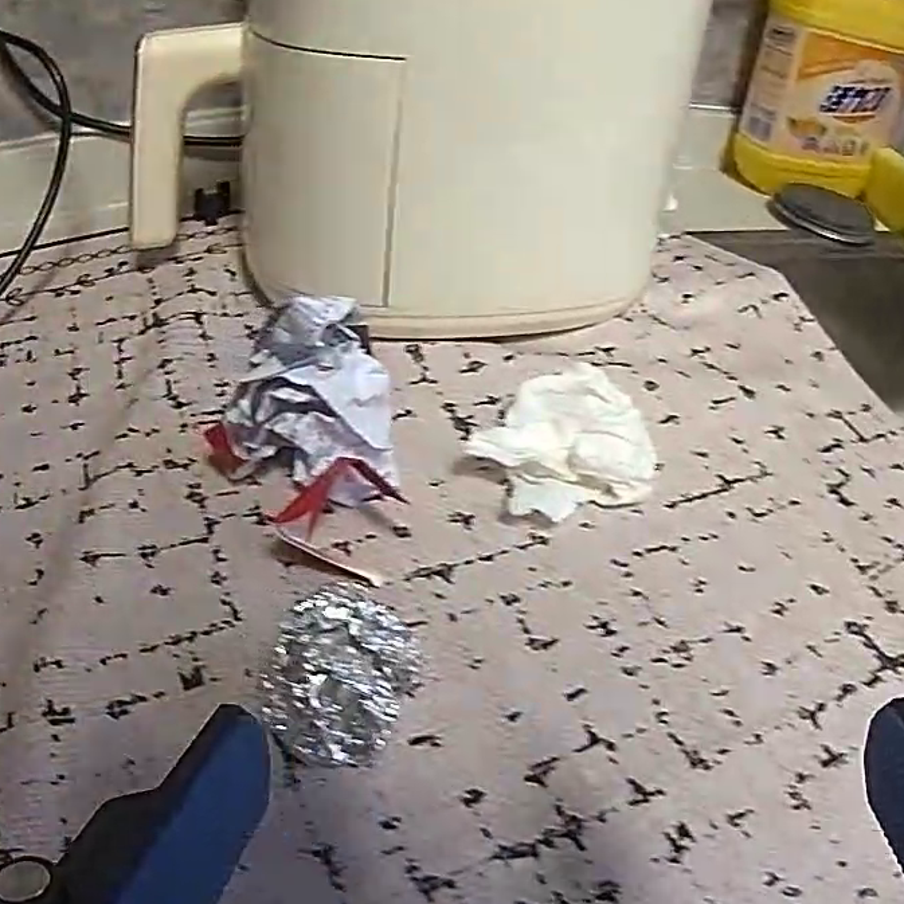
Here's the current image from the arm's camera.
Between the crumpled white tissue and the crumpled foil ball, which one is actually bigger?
crumpled white tissue

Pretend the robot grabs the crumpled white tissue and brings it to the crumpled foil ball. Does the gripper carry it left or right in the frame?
left

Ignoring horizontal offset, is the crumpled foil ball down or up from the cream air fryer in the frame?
down

